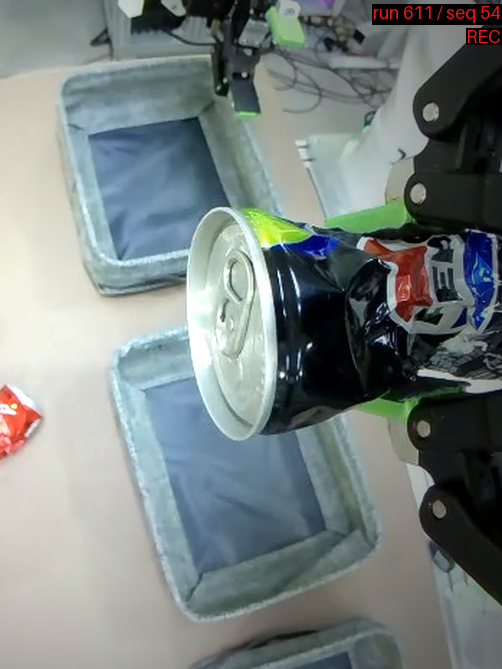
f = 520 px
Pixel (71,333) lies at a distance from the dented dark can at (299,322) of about 518 millimeters.
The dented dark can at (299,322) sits 104 millimeters from the camera.
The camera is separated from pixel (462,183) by 93 millimeters.
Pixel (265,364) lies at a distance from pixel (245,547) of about 486 millimeters.
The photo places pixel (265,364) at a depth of 111 millimeters.
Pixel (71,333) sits 575 millimeters from the camera.
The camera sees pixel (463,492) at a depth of 98 millimeters.
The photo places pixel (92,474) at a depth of 534 millimeters.
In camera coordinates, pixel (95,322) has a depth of 585 millimeters.
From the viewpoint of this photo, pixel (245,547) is 540 millimeters away.
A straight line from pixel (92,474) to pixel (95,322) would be 173 millimeters long.
